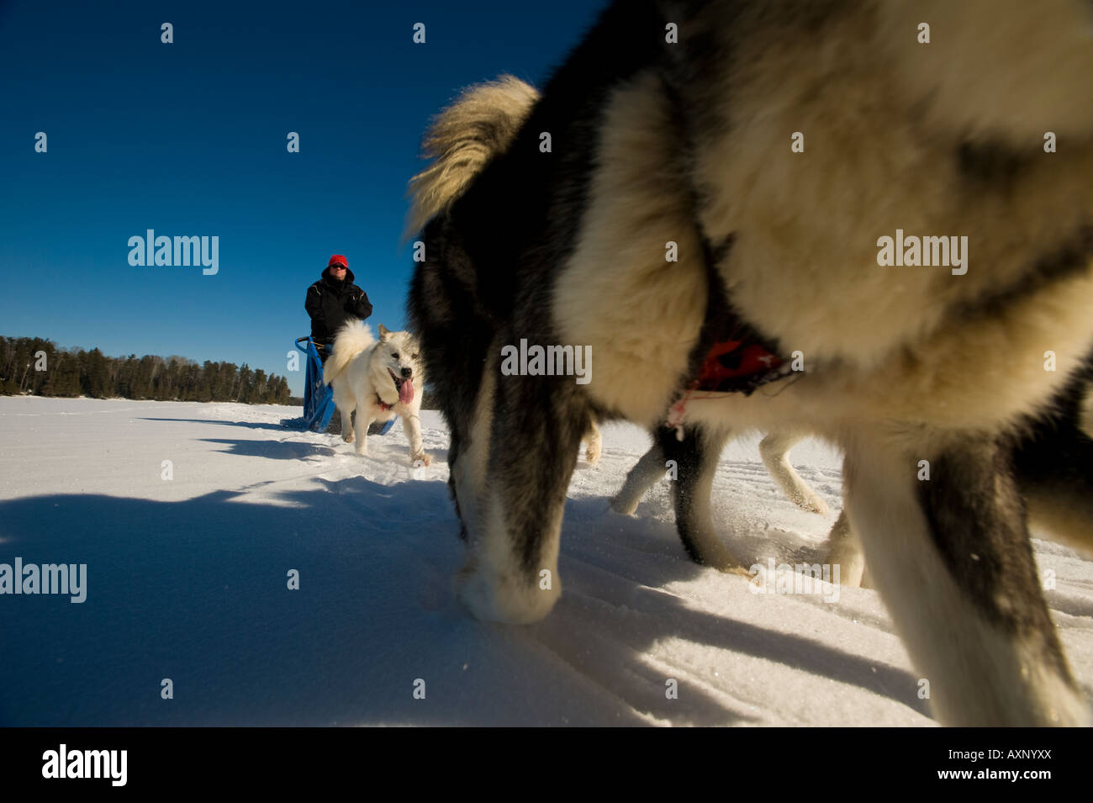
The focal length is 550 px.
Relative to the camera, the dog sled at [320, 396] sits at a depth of 3.77 m.
